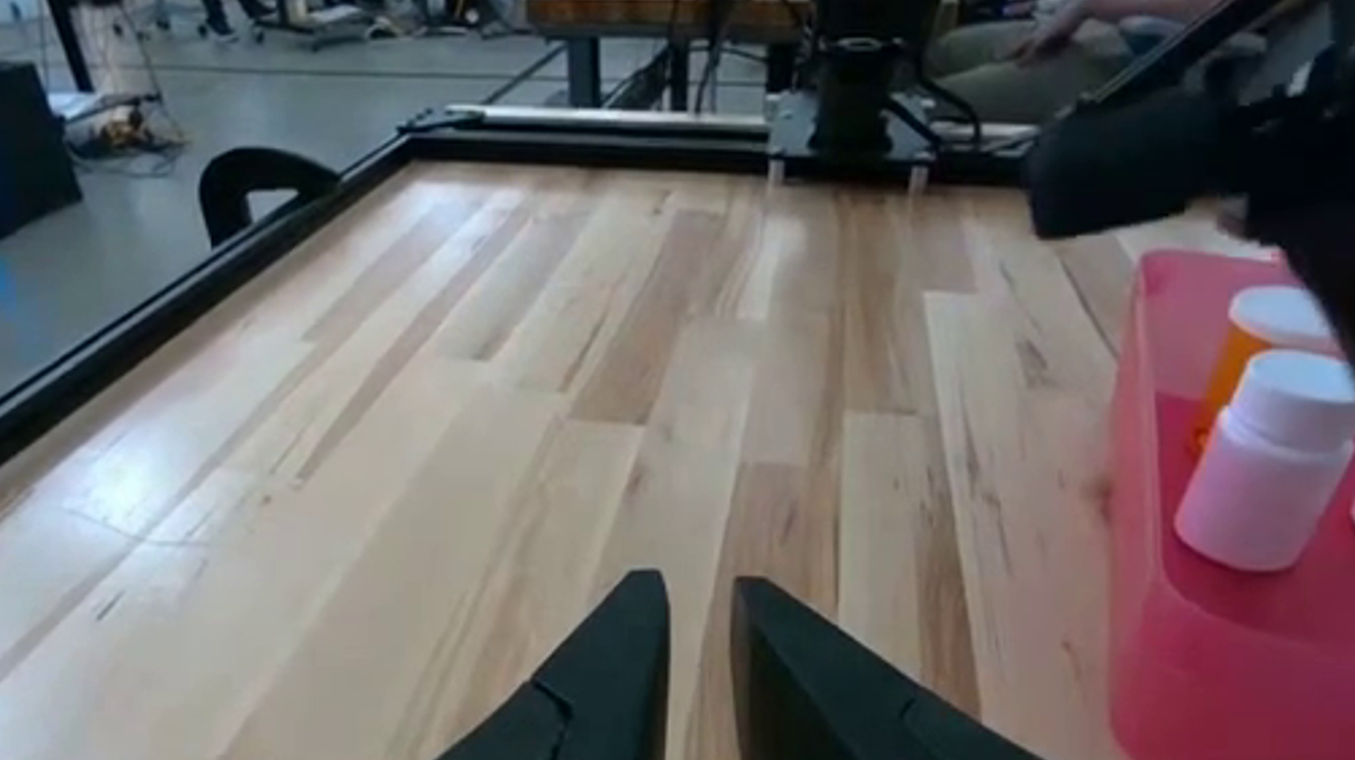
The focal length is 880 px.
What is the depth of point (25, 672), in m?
0.287
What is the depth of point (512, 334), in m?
0.480
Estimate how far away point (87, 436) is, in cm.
40.3
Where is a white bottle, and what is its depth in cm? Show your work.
Pixel: (1280, 447)
Opposite edges: (1227, 563), (1321, 356)
Size in the image = sqrt((1321 - 1227)**2 + (563 - 356)**2) = 227 px
Actual size ~ 7.7 cm
Depth = focal length * actual size / size in the image = 880 * 7.7 / 227 = 29.9 cm
